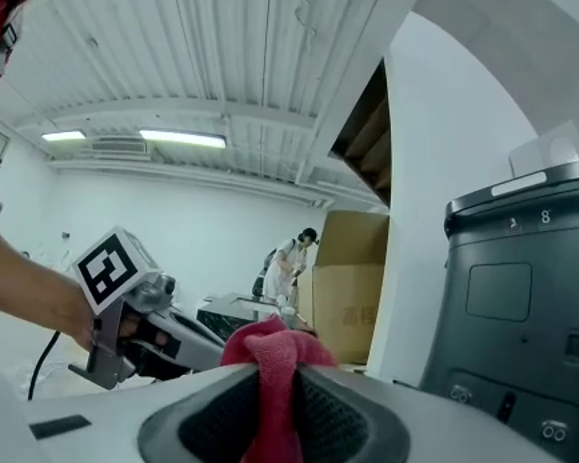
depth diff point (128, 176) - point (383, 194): 0.63 m
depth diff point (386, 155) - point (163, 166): -0.86 m
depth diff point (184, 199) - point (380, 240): 2.37 m
